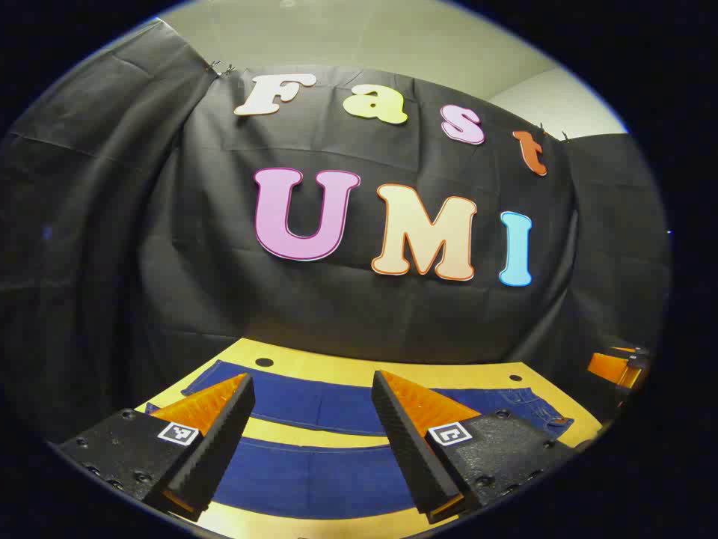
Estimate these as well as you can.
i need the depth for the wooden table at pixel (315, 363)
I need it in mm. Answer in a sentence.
Seen from the camera, the wooden table at pixel (315, 363) lies at a depth of 609 millimetres.
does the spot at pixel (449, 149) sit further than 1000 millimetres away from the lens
no
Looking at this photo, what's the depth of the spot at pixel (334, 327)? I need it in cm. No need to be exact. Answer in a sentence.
From the viewpoint of this photo, the spot at pixel (334, 327) is 66 centimetres away.
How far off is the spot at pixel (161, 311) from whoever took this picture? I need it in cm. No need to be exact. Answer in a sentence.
Relative to the camera, the spot at pixel (161, 311) sits at a depth of 57 centimetres.
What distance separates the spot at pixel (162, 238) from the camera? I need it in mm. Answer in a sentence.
The camera sees the spot at pixel (162, 238) at a depth of 557 millimetres.
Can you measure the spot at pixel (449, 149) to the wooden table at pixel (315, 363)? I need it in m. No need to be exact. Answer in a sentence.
The segment joining the spot at pixel (449, 149) and the wooden table at pixel (315, 363) has a length of 0.86 metres.
